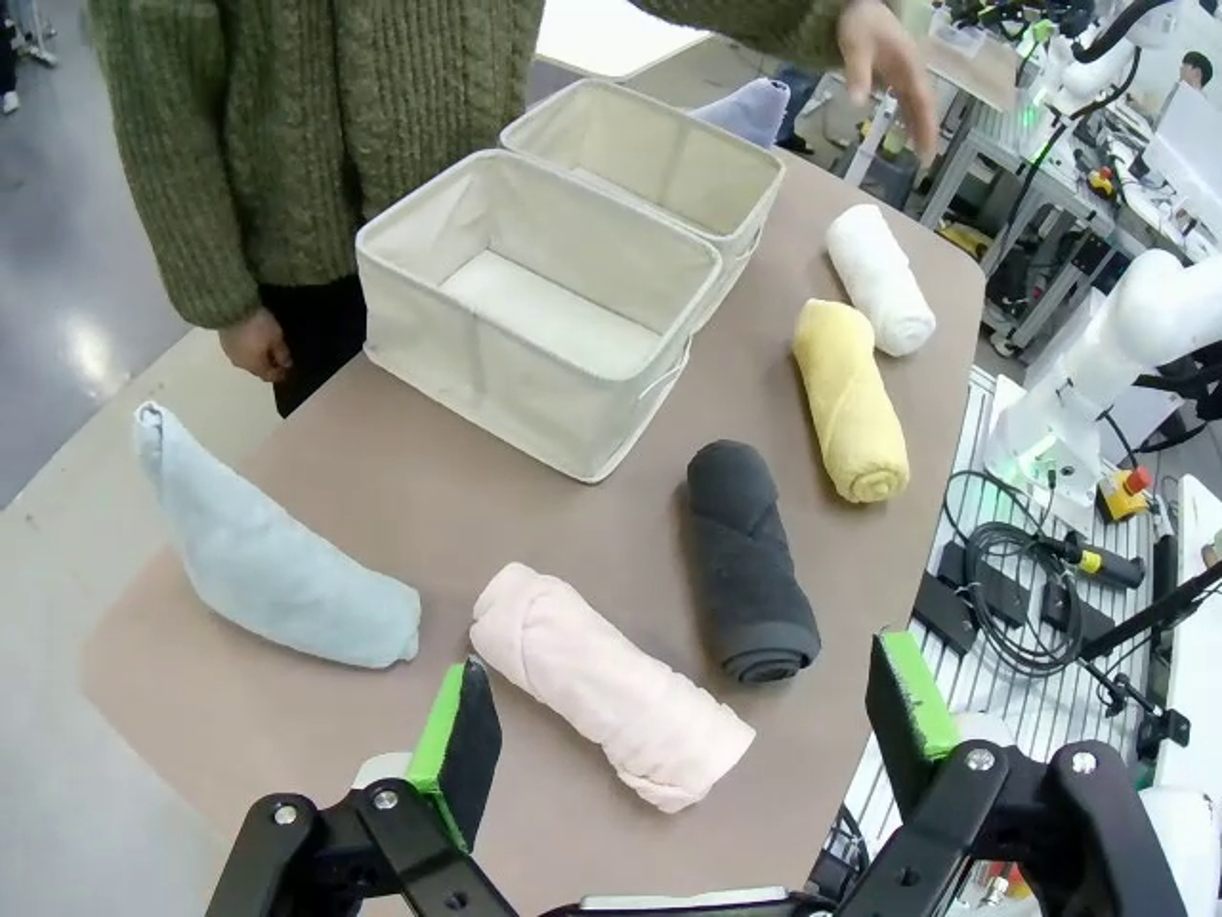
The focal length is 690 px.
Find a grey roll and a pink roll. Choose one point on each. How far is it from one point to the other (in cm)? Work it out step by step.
Grey roll: pixel (745, 562), depth ≈ 53.1 cm
Pink roll: pixel (611, 684), depth ≈ 45.0 cm
Gap in the image plane ≈ 12.7 cm
Depth gap = 53.1 − 45.0 = 8.1 cm
Total distance = √(gap in the image plane² + depth gap²) = √(12.7² + 8.1²) = 15.1 cm
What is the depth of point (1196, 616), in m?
0.765
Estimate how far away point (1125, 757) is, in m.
0.705
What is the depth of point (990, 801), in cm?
7.7
